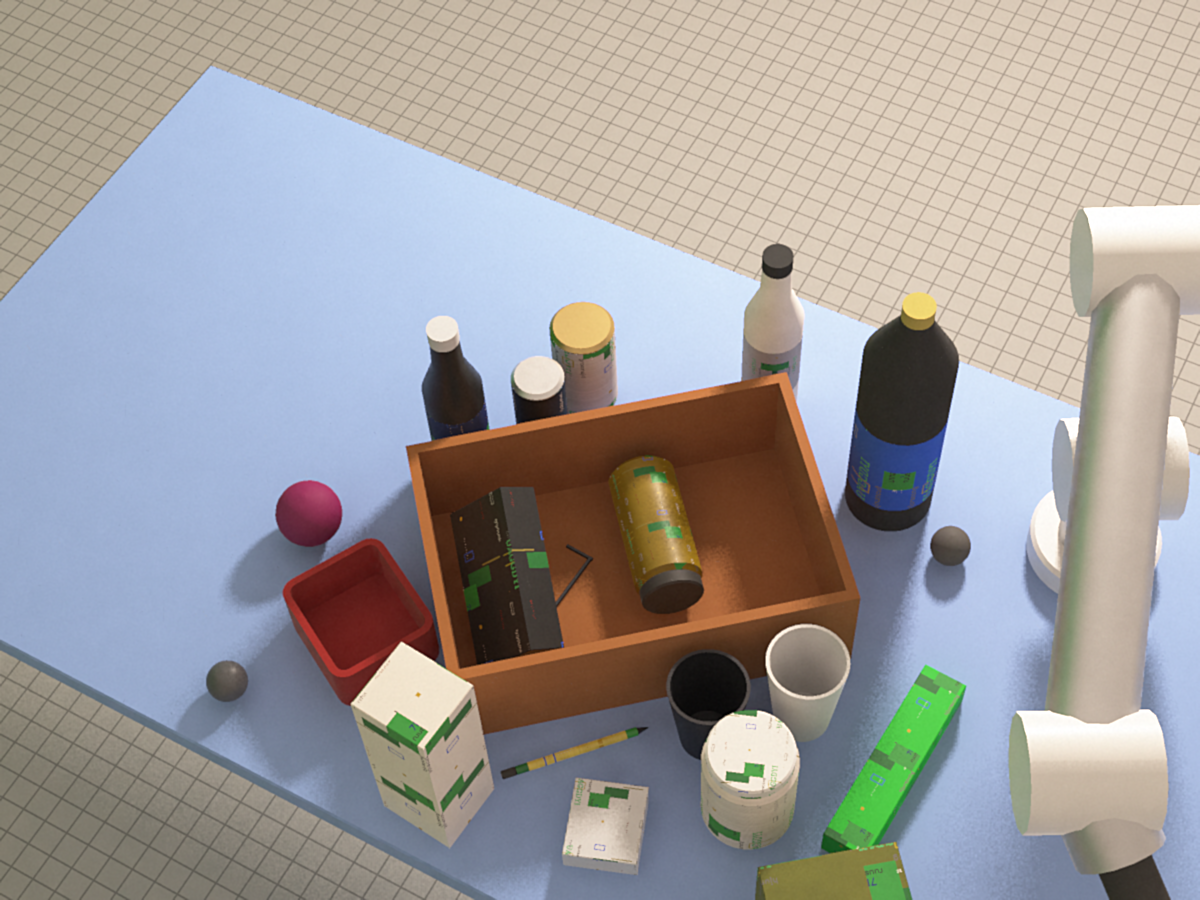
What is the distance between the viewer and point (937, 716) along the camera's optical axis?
5.756 ft

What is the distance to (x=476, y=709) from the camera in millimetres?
1625

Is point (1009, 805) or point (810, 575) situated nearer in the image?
point (1009, 805)

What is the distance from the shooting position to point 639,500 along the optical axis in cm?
185.7

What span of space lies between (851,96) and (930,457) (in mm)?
1564

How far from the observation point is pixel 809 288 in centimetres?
301.9

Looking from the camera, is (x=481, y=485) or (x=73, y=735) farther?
(x=73, y=735)

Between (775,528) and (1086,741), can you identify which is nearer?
(1086,741)

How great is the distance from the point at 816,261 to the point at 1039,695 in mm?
1360

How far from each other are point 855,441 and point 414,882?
100.9cm

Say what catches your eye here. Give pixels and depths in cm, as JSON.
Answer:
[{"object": "bin", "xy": [358, 615], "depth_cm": 187.2}, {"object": "cup", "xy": [806, 673], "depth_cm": 178.2}]

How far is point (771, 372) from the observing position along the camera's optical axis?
1917 mm

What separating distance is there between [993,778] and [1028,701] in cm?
8.8

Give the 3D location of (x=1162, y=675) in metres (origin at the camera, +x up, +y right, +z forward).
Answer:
(-0.214, 0.534, 1.807)

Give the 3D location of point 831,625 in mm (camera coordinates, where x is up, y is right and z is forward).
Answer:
(-162, 214, 1763)

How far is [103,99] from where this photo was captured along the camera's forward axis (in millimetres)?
3307

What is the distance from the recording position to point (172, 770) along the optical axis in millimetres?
2599

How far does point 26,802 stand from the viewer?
258.1 cm
